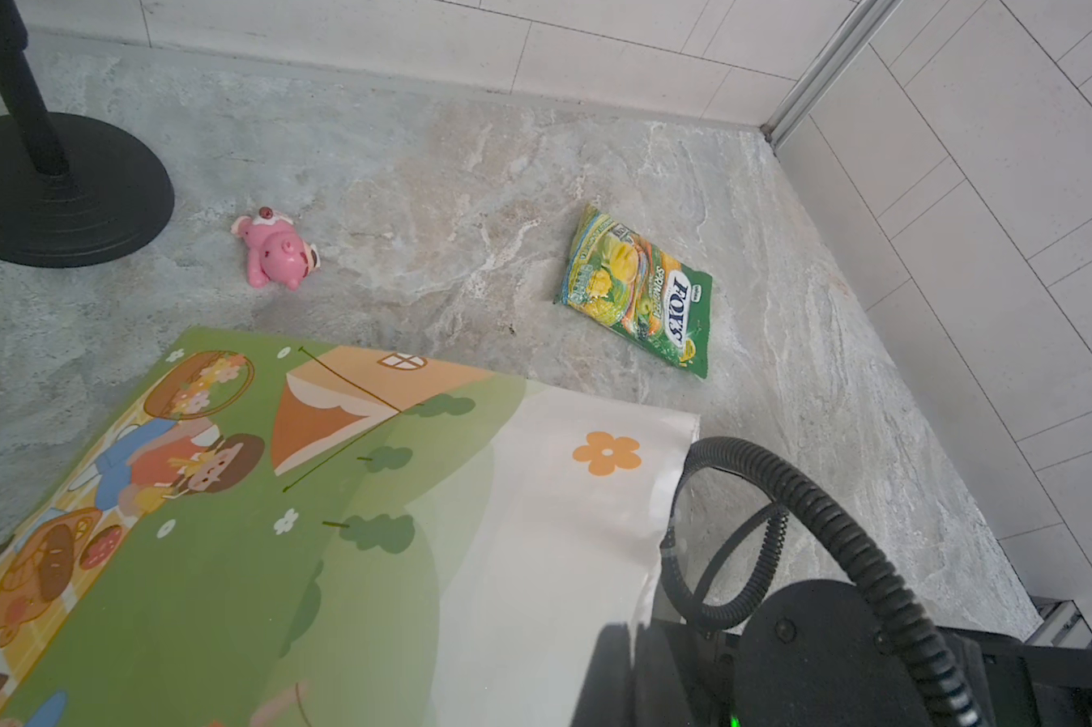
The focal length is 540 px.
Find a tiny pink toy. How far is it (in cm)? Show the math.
Position in the image: (282, 259)
Edges: (259, 211), (293, 290)
Size in pixels = sqrt((293 - 259)^2 + (290 - 211)^2) = 86 px
Real size ≈ 6.0 cm
Distance = focal length * real size / size in pixels = 540 * 6.0 / 86 = 37.7 cm
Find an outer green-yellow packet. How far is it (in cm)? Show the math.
Position in the image: (628, 282)
Edges: (570, 250), (709, 328)
Size in pixels = sqrt((709 - 570)^2 + (328 - 250)^2) = 159 px
Real size ≈ 16.9 cm
Distance = focal length * real size / size in pixels = 540 * 16.9 / 159 = 57.4 cm
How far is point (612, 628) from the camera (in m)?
0.09
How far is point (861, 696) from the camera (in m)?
0.16
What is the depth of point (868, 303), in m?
0.82
